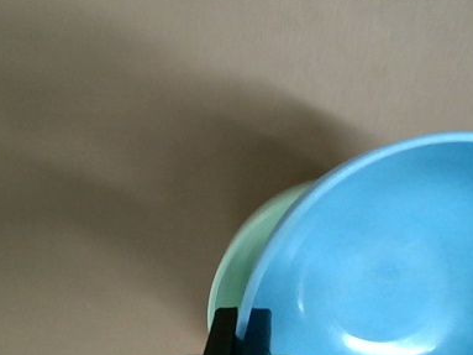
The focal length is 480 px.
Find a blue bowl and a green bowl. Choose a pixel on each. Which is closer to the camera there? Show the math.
Blue bowl: pixel (455, 286), depth ≈ 18.4 cm
Green bowl: pixel (251, 243), depth ≈ 23.9 cm
Depths: 18.4 < 23.9
Closer: blue bowl
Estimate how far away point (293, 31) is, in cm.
25.4
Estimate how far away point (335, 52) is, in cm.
26.0
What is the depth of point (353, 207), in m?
0.176
